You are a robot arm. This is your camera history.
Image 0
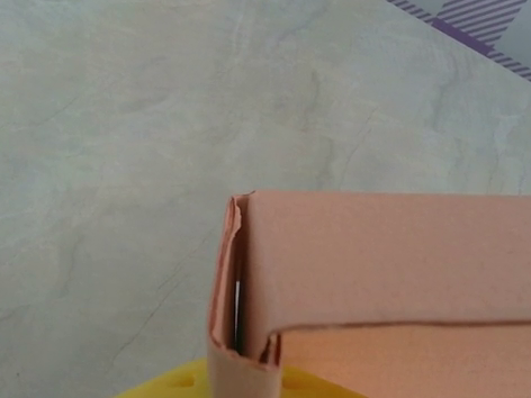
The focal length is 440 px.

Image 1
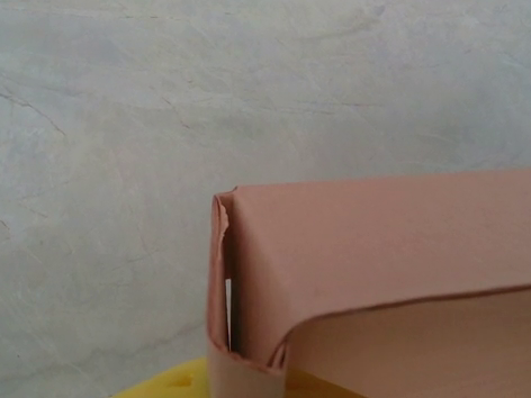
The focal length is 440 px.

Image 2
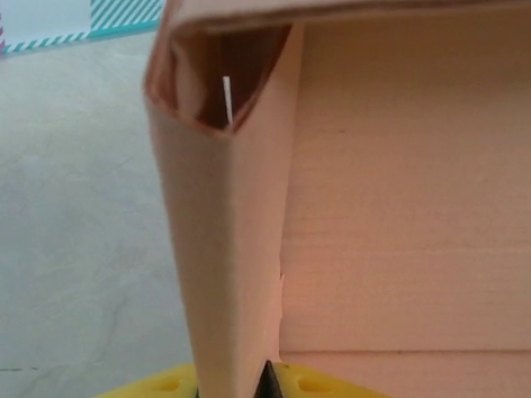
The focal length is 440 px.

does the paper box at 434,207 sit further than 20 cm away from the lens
No.

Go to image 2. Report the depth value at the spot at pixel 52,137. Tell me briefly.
Depth: 32.1 cm.

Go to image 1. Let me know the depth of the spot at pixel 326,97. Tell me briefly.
It's 24.3 cm away.

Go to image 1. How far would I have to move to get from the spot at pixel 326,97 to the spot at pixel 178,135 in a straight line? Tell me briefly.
Straight line: 8.3 cm.

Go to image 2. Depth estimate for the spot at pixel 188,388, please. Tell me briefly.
7.3 cm, roughly.

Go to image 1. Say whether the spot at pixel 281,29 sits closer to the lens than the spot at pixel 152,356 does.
No.

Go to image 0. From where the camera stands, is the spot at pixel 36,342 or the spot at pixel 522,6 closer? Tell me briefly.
the spot at pixel 36,342

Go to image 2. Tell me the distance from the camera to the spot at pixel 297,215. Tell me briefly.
The camera is 11.6 cm from the spot at pixel 297,215.

